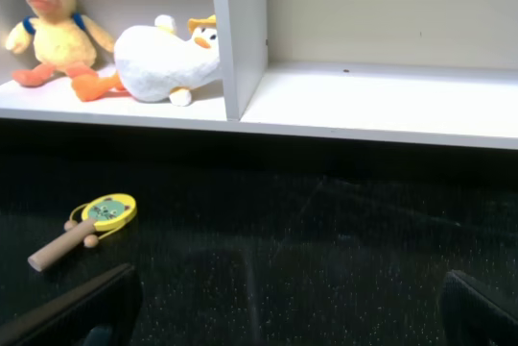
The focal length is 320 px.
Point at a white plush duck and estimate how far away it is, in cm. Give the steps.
Pixel: (163, 62)
Endpoints: (146, 27), (146, 101)
Size in the image = 101 - 27 = 74 px
True size ~ 7.3 cm
Depth = focal length * true size / size in the image = 320 * 7.3 / 74 = 31.6 cm
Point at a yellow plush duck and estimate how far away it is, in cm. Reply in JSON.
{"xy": [51, 38], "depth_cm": 37.4}
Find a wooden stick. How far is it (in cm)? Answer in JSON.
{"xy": [84, 229], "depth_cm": 29.6}
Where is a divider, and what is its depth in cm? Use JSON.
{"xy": [242, 58], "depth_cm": 31.6}
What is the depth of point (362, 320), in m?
0.24
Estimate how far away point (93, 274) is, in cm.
27.2
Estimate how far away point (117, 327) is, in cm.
8.6
